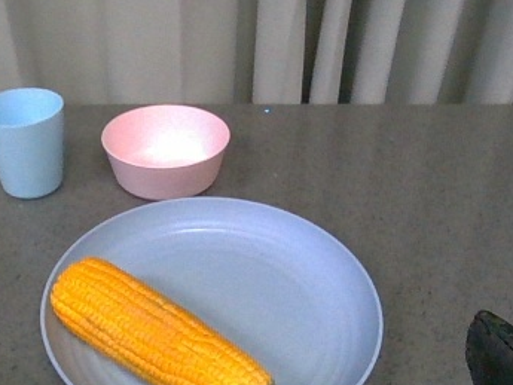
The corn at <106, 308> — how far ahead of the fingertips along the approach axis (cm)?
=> 21 centimeters
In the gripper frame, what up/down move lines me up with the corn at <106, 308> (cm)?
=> down by 18 centimeters
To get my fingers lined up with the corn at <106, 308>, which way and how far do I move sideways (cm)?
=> left by 5 centimeters
